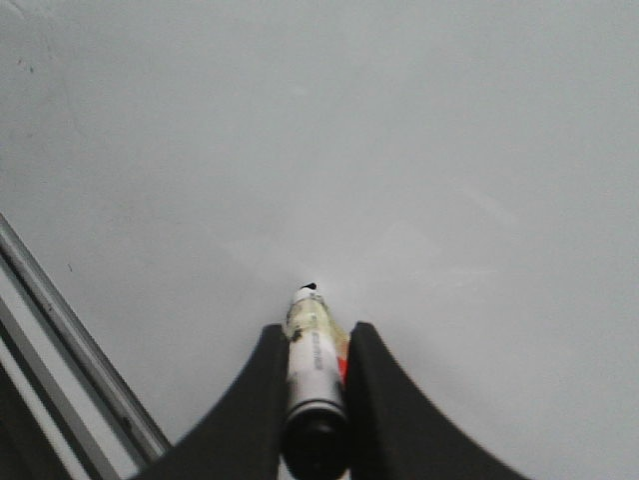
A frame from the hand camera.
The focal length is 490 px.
Operator: Tell me the distance from the viewpoint to point column 617, row 233. Answer in millimetres.
Robot: 162 mm.
Operator: What is the depth value of point column 542, row 25, in millimetres?
Robot: 167 mm.
Operator: Point column 353, row 227 is how far from point column 350, row 174, in millimetres?
Robot: 23 mm.
Operator: am i right that point column 116, row 391 is further from camera than point column 350, row 174
Return a boolean.
Robot: True
Operator: Is point column 166, row 458 at a shallower depth than point column 353, row 227? Return a boolean.
Robot: True
Operator: How far is point column 513, row 237 from me, looking through this camera, in millimetres?
Robot: 179 mm.
Operator: If I drew a straight line from point column 166, row 458 to point column 513, row 237, how long would it be, in millimetres?
Robot: 147 mm.
